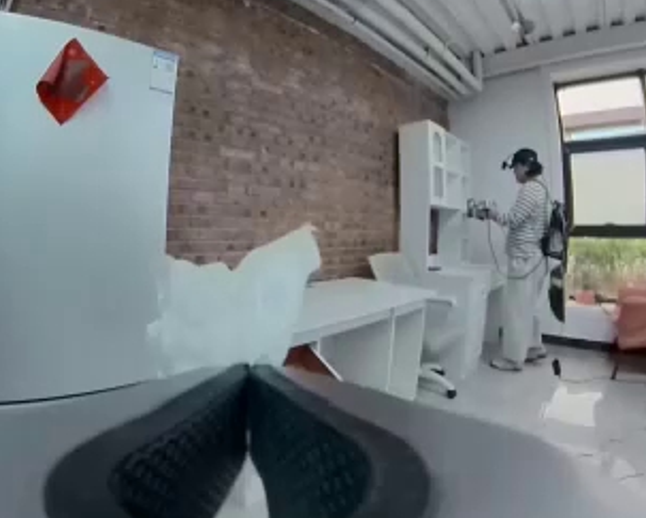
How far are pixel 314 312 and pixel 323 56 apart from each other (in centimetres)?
163.2

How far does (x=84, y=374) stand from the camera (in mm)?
589

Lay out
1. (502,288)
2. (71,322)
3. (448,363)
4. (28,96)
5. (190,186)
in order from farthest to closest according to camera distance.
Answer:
(502,288), (448,363), (190,186), (71,322), (28,96)

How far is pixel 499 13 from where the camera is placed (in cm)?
223.5

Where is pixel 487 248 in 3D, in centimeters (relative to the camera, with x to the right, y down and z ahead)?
(164.6, -7.4, 316.7)

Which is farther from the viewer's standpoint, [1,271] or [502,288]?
[502,288]

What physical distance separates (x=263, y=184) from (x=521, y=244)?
191.7cm

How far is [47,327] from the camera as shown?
52.1cm

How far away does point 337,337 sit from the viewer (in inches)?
73.11

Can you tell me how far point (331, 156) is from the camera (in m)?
2.008

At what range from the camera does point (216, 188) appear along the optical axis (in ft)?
4.699

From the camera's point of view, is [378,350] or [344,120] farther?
[344,120]

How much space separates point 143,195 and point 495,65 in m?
3.695

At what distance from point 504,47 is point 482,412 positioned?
3.318 m

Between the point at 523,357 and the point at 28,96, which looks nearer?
the point at 28,96

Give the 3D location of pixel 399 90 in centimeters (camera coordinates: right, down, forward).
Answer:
(72.2, -144.6, 260.2)

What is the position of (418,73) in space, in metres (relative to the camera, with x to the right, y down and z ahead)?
(0.996, -1.751, 2.811)

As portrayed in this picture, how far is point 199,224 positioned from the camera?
139.1 cm

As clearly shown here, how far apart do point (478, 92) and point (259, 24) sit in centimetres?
269.0

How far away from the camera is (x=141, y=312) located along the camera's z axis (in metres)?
0.683

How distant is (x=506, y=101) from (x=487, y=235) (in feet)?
4.632

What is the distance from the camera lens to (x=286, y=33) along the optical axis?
1630 mm

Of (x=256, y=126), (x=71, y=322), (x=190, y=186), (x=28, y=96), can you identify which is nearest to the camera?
(x=28, y=96)
